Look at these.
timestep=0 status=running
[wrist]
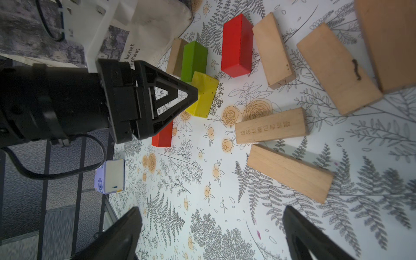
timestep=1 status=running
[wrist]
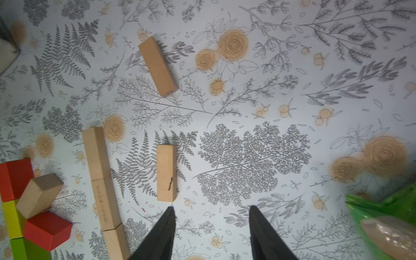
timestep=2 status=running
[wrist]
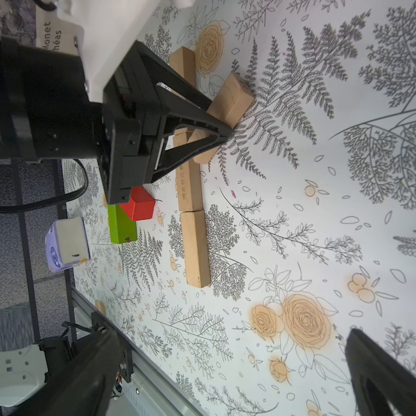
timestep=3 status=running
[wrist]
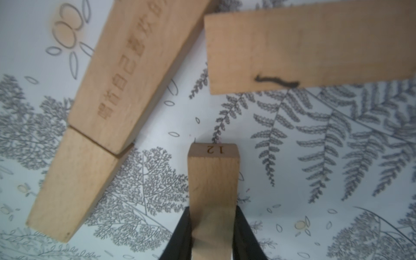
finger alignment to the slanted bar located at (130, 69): left: 3.1 cm / up: 8.3 cm
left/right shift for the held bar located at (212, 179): right: 0.1 cm
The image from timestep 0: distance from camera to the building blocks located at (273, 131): 15.2 cm
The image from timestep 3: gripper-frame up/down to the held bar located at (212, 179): up: 3.6 cm
